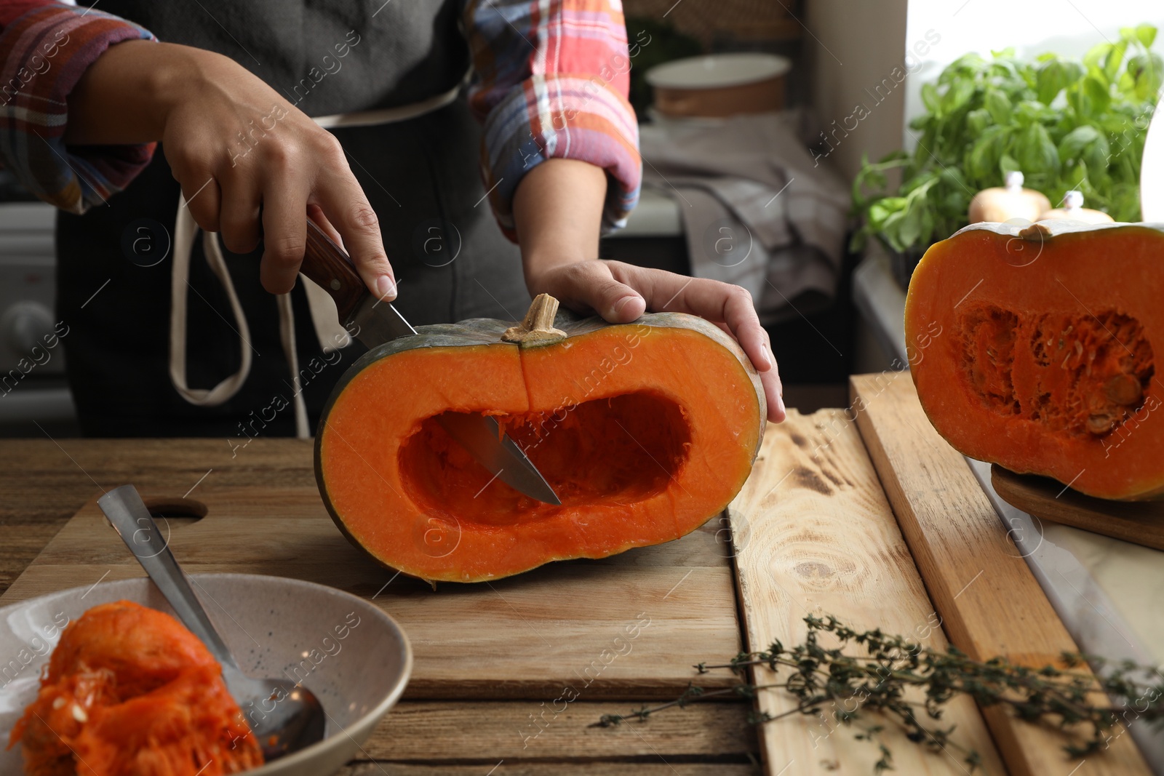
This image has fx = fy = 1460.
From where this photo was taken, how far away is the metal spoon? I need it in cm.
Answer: approx. 70.1 cm
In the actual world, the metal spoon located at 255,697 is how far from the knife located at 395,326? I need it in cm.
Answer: approx. 23.9 cm
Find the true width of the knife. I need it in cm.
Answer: approx. 2.9 cm
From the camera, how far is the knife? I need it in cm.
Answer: approx. 84.6 cm
